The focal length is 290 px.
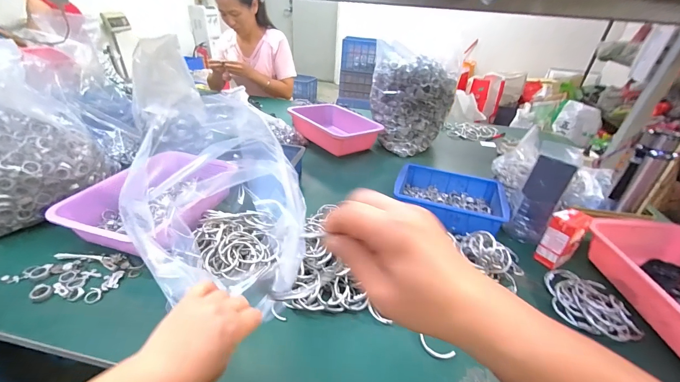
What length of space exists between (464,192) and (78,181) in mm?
870

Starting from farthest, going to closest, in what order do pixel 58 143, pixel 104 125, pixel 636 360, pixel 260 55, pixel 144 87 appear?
pixel 260 55, pixel 104 125, pixel 144 87, pixel 58 143, pixel 636 360

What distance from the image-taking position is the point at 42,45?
118.0 cm

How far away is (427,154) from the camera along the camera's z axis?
0.98m

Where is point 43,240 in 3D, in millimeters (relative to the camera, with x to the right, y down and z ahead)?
(-570, 95, 559)

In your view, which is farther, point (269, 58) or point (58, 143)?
point (269, 58)

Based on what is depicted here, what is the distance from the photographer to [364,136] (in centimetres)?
93.1

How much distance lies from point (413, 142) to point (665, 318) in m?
0.68

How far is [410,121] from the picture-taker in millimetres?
947

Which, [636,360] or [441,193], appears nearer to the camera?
[636,360]

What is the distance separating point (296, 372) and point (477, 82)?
108.61 inches

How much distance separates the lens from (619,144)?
781mm

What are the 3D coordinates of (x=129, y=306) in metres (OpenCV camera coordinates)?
(-0.328, 0.180, 0.454)

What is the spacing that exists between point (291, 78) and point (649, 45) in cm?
122.7

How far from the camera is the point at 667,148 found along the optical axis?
573mm

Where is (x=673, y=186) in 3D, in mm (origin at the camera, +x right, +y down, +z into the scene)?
(1682, -24, 1464)

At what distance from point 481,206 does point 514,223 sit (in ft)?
0.26

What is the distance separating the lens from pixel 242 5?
3.990ft

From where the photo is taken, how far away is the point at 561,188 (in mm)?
583

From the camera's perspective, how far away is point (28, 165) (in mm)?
522

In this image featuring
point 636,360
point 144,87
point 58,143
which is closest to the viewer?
point 636,360

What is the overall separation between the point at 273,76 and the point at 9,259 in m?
1.16

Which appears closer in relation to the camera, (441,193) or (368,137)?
(441,193)
